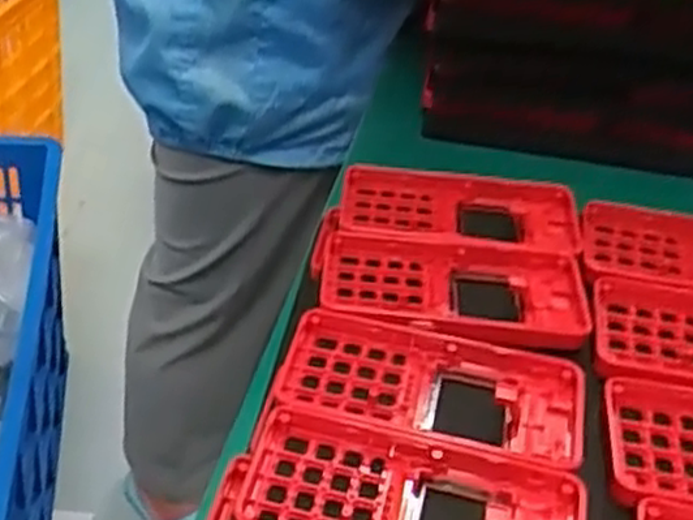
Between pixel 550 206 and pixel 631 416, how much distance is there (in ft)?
0.511

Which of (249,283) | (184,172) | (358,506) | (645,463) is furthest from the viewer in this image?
(249,283)

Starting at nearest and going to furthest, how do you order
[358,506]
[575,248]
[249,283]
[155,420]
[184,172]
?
[358,506]
[575,248]
[184,172]
[249,283]
[155,420]

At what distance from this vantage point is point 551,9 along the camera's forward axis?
0.682 meters

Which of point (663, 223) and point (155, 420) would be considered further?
point (155, 420)

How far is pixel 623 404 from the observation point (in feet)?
1.365

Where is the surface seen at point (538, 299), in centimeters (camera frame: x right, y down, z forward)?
(9.3, 1.9, 47.4)

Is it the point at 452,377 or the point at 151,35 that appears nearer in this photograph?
the point at 452,377

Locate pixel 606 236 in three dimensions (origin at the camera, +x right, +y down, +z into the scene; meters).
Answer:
(0.139, -0.013, 0.526)

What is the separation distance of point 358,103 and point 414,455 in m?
0.502

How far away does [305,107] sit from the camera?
788 millimetres

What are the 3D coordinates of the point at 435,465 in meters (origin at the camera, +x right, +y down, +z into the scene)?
(0.034, 0.081, 0.371)

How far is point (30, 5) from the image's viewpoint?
1756 mm

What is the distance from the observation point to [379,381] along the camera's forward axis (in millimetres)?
408

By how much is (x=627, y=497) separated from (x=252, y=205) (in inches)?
21.60

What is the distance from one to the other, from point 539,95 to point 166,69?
0.958ft

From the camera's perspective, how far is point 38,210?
1.265 metres

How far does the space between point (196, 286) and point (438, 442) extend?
1.998 feet

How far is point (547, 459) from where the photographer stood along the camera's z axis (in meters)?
0.373

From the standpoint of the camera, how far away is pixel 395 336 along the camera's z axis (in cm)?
43.0

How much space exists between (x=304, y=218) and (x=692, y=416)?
51.3 cm

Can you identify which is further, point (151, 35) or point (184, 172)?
point (184, 172)

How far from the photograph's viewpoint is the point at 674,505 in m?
0.370
